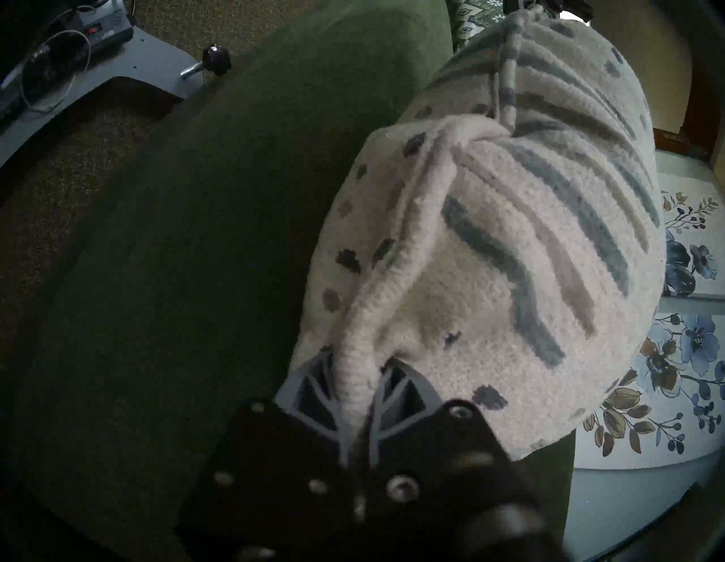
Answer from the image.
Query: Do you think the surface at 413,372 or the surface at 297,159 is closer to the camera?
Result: the surface at 413,372
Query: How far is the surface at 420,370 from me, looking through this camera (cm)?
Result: about 9.8 cm
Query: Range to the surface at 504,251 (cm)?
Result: about 8.5 cm
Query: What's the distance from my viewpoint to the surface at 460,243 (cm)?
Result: about 9.2 cm
